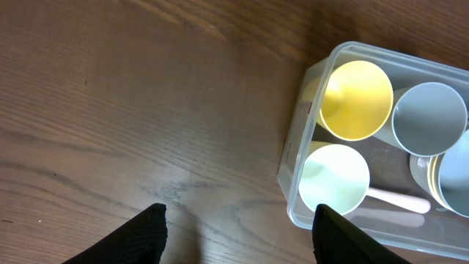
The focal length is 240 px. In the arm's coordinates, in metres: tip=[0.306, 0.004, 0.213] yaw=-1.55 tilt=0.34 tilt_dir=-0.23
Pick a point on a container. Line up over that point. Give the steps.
Container: pixel (432, 233)
Going straight down, the gripper lands at: (220, 136)
Offset right in the image ≈ 0.277 m
Offset up in the image ≈ -0.122 m
Image right, in the arm's axes = (cos(yaw), sin(yaw)) = (cos(-1.55), sin(-1.55)) = (0.021, -1.000)
Image up, in the arm's axes = (-sin(yaw), cos(yaw)) = (1.000, 0.021)
Move = offset right × image right + offset up × image up = 0.277 × (0.021, -1.000) + (-0.122) × (1.000, 0.021) = (-0.116, -0.280) m
New position = tip + move = (0.306, 0.004) + (-0.116, -0.280) = (0.190, -0.276) m
Length of the move = √((-0.116)² + (-0.280)²) = 0.303 m
Lined up to begin with (within 0.02 m)? 0.303 ≥ 0.02, so no
